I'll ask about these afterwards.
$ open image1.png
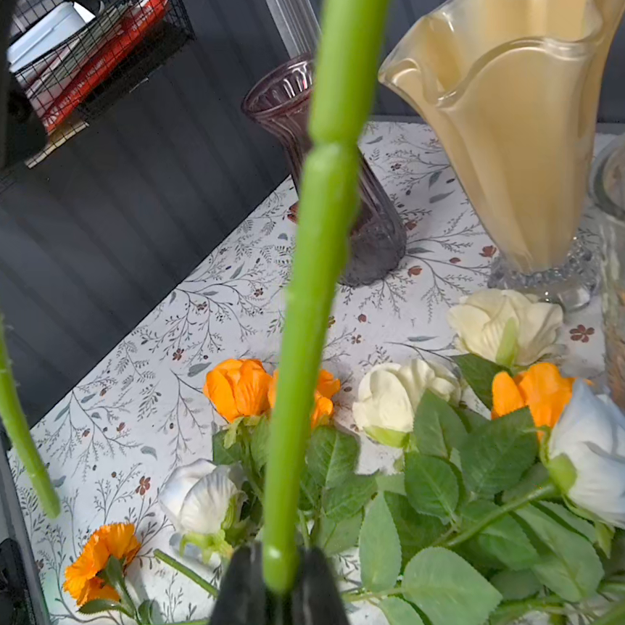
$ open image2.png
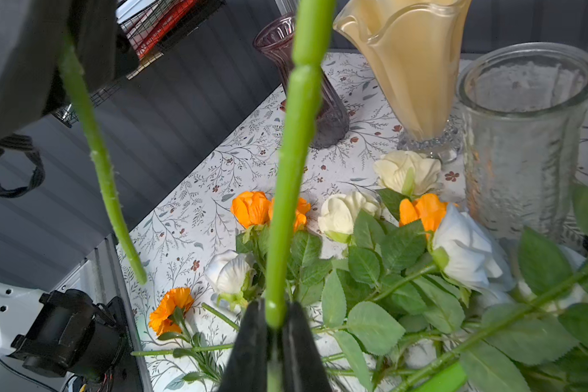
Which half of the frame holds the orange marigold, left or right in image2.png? left
